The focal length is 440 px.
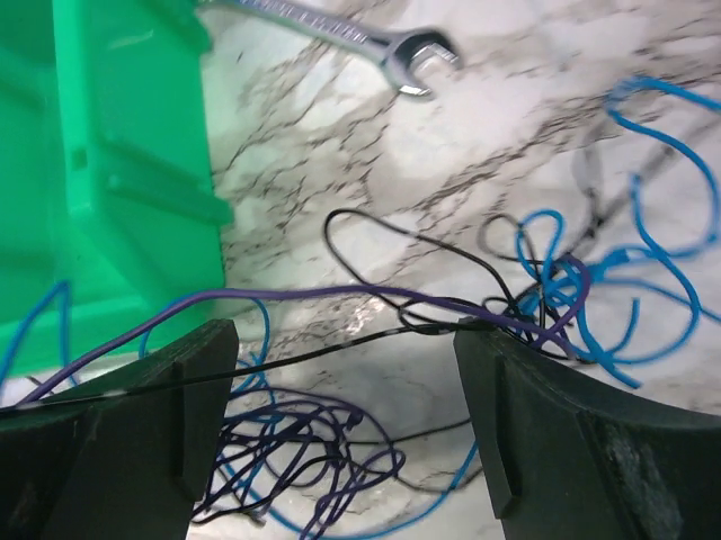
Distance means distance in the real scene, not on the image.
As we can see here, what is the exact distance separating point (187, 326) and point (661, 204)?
0.616 ft

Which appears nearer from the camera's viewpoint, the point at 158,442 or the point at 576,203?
the point at 158,442

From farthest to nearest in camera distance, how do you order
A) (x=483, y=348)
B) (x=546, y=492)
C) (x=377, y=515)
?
(x=377, y=515) > (x=483, y=348) > (x=546, y=492)

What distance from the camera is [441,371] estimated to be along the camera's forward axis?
0.562 feet

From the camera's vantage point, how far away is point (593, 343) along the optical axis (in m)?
0.157

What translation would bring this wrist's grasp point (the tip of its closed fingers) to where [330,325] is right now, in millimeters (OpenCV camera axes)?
(-8, 3, 37)

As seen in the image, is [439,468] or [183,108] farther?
[183,108]

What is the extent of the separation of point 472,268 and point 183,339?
10.7 cm

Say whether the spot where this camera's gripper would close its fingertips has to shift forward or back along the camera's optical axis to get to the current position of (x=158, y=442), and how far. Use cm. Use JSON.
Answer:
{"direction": "back", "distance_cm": 5.9}

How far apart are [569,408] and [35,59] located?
296mm

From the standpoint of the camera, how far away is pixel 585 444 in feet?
0.206

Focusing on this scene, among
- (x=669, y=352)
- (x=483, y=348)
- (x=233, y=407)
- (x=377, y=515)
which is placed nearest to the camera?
(x=483, y=348)

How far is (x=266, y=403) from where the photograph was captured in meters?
0.190

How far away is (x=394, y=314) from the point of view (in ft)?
0.586

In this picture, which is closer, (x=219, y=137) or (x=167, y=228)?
(x=167, y=228)

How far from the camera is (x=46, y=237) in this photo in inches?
9.05

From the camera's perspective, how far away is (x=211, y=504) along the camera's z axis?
7.47 inches

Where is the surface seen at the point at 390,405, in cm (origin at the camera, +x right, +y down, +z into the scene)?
(1.1, 5.3, 17.5)

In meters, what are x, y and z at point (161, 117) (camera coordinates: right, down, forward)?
(-0.082, -0.063, 0.179)

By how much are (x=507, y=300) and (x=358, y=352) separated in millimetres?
62

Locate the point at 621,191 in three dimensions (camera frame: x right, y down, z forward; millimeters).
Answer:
(94, -29, 160)

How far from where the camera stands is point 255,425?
7.50 inches

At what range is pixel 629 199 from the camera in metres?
0.159

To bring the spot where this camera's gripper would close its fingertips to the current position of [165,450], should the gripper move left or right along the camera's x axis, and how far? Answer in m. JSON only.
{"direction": "left", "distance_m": 0.036}

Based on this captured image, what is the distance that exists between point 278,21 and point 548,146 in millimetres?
137

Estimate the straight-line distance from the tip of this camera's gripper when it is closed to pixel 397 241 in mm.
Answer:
50

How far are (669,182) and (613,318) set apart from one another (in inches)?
2.06
